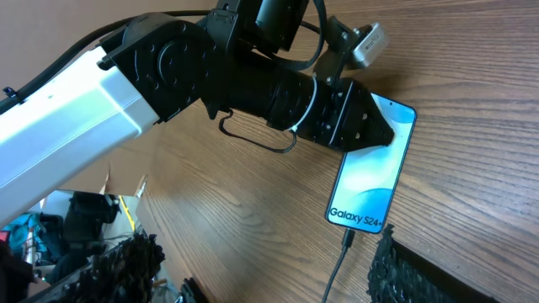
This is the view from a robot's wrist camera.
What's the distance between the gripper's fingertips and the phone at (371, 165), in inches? 10.3
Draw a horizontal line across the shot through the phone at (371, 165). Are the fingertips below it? yes
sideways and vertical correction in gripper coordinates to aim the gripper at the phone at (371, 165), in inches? right by 4.8, down by 3.1
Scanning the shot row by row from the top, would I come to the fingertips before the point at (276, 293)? yes
